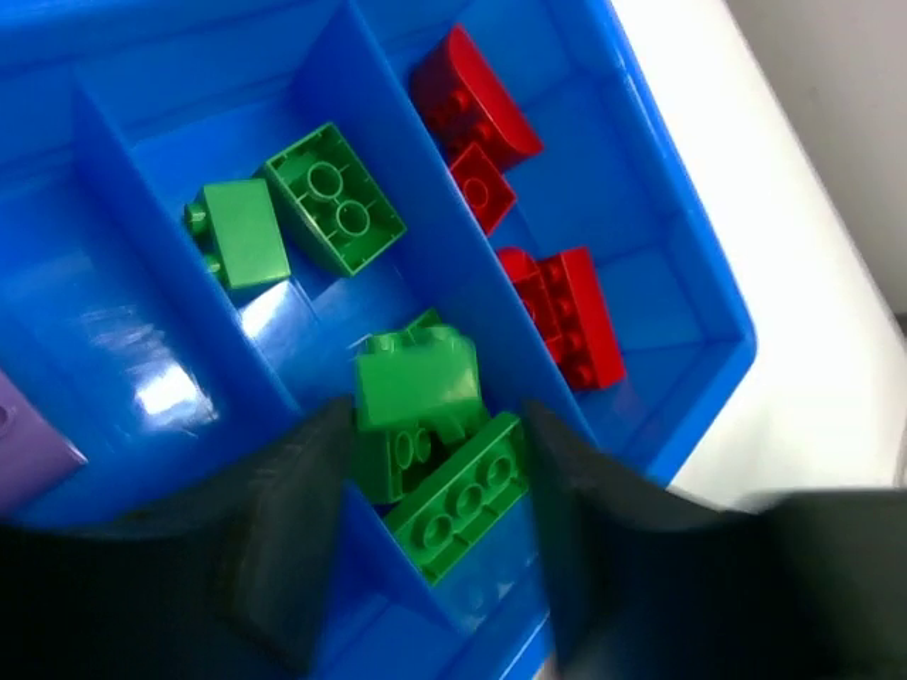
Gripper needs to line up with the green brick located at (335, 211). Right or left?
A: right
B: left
B: left

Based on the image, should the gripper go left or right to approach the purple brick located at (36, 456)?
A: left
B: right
A: left

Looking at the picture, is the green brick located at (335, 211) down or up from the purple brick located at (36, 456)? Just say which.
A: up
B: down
A: up

